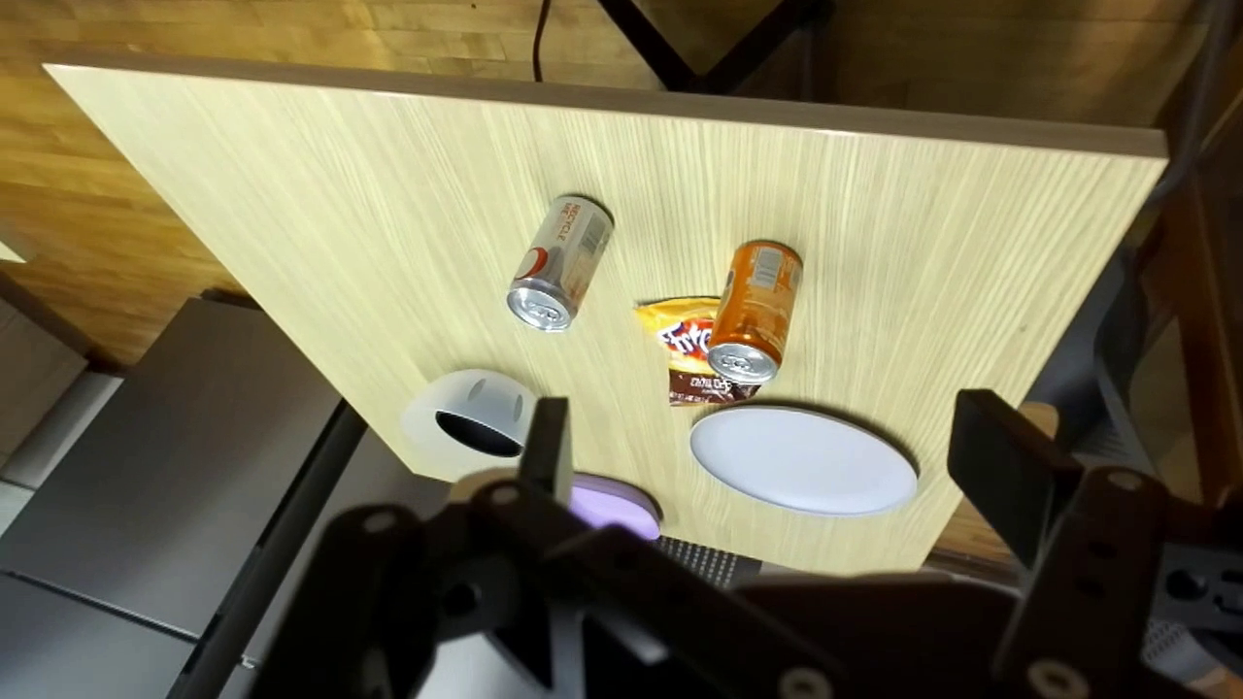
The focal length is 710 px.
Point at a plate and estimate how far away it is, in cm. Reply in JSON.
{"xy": [803, 461], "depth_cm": 82.3}
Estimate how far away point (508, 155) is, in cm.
54.7
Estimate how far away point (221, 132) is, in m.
0.634
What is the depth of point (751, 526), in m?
1.065
